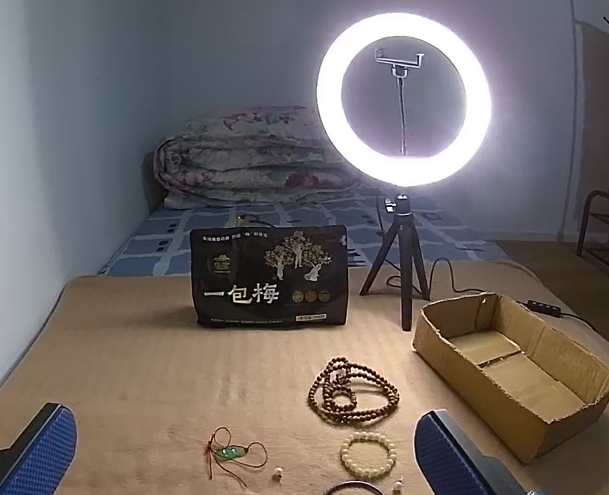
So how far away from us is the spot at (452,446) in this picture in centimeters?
8.9 centimeters from the camera.
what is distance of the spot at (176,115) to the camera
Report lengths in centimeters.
I'd say 163.9 centimeters.
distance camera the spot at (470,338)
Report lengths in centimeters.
The depth is 58.2 centimeters.
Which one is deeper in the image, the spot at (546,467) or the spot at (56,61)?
The spot at (56,61), I'd say.
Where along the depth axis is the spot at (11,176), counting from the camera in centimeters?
The camera is 52.0 centimeters from the spot at (11,176).
